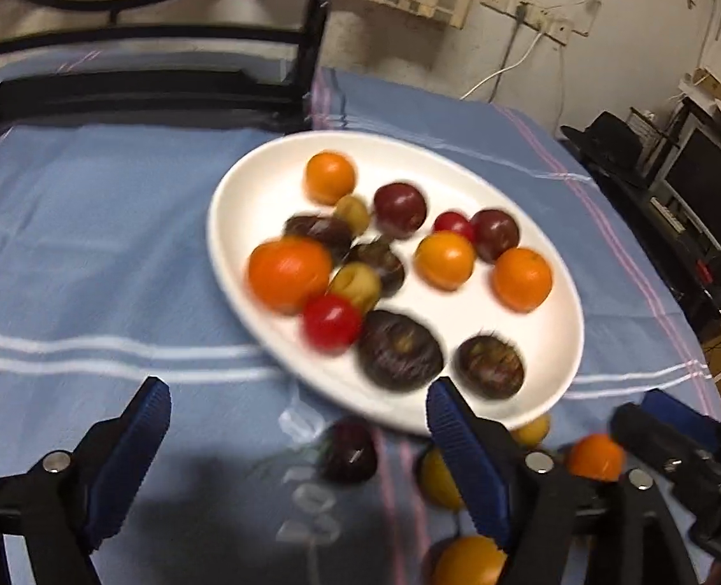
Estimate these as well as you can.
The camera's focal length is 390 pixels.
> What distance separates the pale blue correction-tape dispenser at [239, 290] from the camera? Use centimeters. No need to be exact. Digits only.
no pale blue correction-tape dispenser in this image
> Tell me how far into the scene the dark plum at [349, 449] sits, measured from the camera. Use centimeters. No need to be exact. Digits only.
15
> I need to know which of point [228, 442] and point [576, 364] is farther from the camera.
point [576, 364]
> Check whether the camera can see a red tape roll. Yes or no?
no
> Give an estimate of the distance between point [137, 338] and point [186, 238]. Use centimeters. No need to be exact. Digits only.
8
